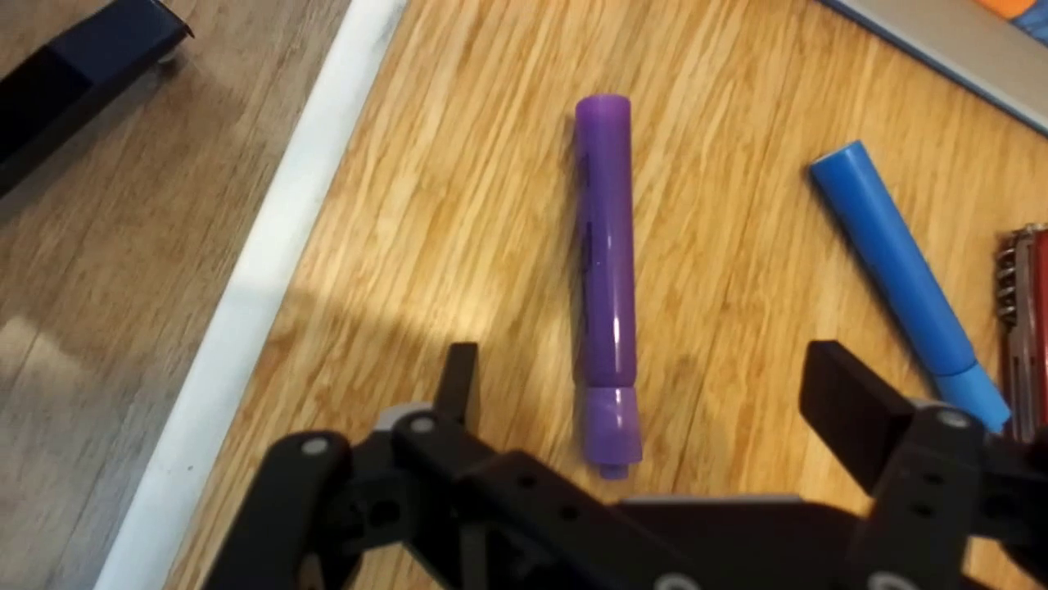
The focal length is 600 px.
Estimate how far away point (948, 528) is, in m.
0.081
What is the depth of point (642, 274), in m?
0.209
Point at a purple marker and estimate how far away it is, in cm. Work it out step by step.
Location: (608, 270)
Opposite edges: (599, 94), (611, 477)
Span in pixels = sqrt((611 - 599)**2 + (477 - 94)**2) = 383 px
True span ~ 12.1 cm
Depth = focal length * true span / span in pixels = 600 * 12.1 / 383 = 19.0 cm
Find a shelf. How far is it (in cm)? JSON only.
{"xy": [359, 348], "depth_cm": 18.3}
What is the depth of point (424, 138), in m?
0.193
